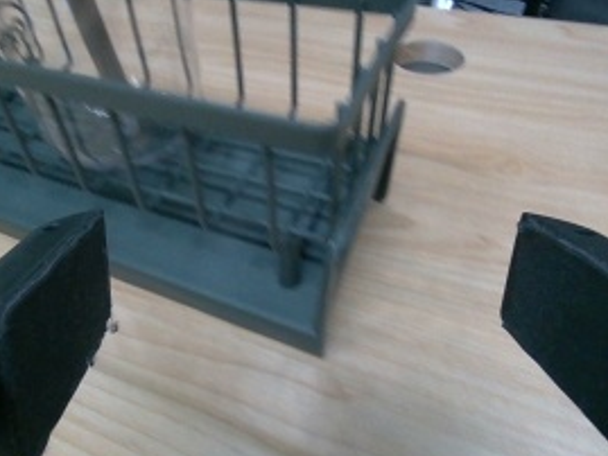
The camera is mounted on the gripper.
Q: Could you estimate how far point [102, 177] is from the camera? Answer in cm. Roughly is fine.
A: Roughly 21 centimetres.
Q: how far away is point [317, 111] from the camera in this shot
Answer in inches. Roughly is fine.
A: Roughly 12 inches from the viewpoint.
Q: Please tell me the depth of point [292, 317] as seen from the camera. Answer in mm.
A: Estimated at 187 millimetres.
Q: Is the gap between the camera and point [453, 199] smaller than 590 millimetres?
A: yep
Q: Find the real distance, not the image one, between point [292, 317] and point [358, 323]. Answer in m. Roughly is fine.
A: ~0.03 metres
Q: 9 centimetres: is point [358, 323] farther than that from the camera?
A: yep
